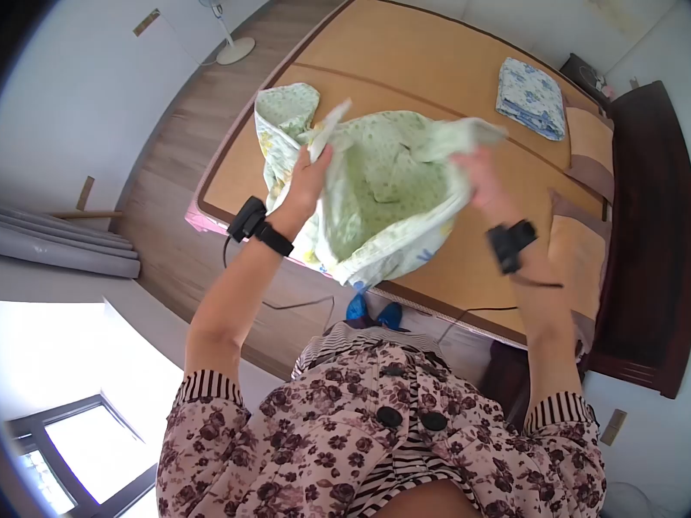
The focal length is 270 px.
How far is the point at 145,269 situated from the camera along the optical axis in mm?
1591

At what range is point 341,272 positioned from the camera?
77.7 cm

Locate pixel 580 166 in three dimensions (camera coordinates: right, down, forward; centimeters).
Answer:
(123.6, -50.0, 93.8)

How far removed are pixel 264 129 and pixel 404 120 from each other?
0.608 meters

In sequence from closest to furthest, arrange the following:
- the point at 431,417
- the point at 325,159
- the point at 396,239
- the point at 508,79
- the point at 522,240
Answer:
1. the point at 431,417
2. the point at 522,240
3. the point at 325,159
4. the point at 396,239
5. the point at 508,79

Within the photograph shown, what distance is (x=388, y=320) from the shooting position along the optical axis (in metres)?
1.362

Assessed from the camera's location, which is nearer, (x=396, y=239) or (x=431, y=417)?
(x=431, y=417)

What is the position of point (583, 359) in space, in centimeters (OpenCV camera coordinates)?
(112.9, 50.0, 82.4)

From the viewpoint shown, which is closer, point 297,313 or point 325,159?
point 325,159

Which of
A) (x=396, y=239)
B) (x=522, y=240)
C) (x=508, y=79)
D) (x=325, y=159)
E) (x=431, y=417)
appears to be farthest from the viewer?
(x=508, y=79)

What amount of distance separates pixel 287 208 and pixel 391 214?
0.649m

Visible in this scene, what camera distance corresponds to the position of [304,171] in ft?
1.198

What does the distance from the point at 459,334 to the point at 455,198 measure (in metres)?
1.221

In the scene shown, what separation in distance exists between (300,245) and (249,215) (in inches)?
17.58

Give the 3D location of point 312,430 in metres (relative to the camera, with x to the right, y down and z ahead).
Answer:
(-0.031, 0.142, 0.188)

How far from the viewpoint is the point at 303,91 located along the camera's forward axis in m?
1.070

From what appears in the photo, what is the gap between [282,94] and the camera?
1082mm

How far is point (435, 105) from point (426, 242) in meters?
0.782

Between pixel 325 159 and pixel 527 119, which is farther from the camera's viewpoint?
pixel 527 119

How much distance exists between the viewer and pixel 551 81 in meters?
0.872

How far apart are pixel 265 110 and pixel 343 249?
874 mm

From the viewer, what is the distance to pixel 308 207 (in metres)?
0.383

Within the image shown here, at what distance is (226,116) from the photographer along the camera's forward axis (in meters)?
1.888
